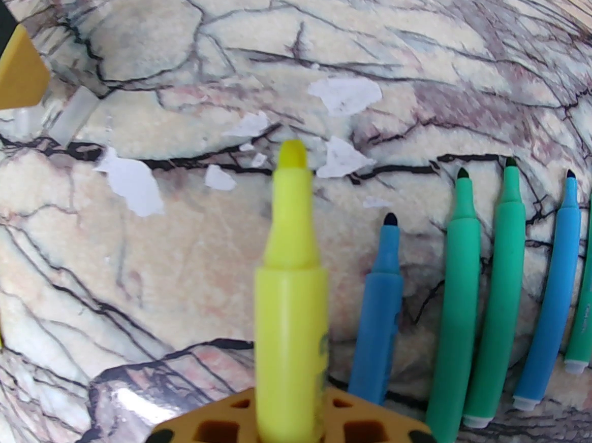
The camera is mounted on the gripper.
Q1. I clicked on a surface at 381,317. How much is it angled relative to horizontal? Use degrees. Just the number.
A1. 20

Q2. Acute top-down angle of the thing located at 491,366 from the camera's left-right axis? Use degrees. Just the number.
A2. 76

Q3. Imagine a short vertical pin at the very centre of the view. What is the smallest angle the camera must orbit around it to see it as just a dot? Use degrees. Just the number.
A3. 16

